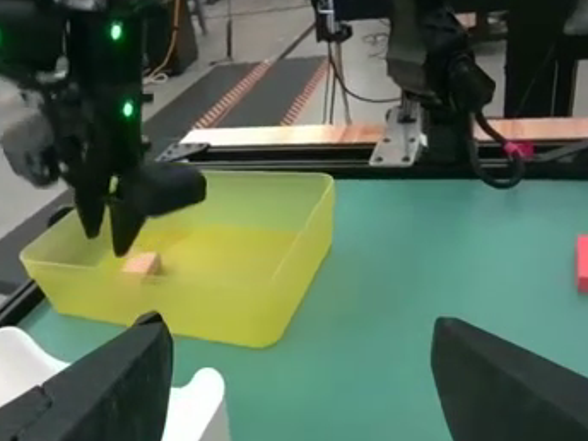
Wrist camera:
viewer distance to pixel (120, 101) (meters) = 0.414
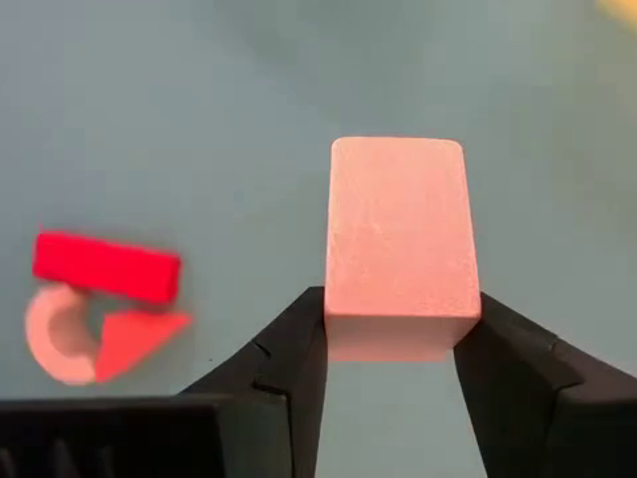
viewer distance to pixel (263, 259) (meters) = 0.269
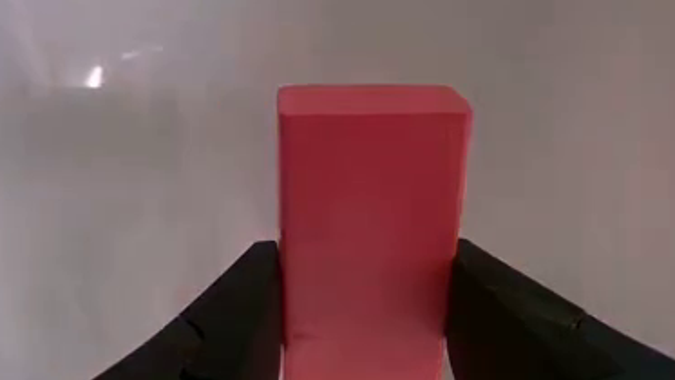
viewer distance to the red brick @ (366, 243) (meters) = 0.092
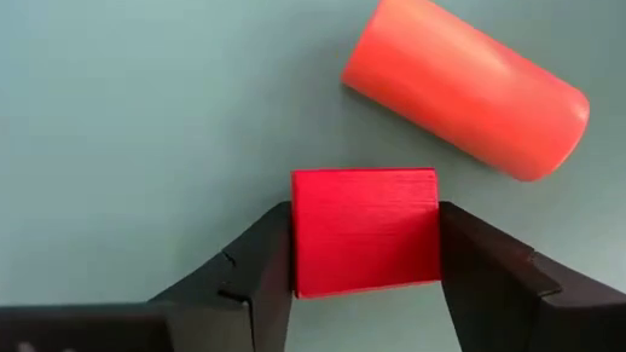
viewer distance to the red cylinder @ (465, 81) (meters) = 0.093
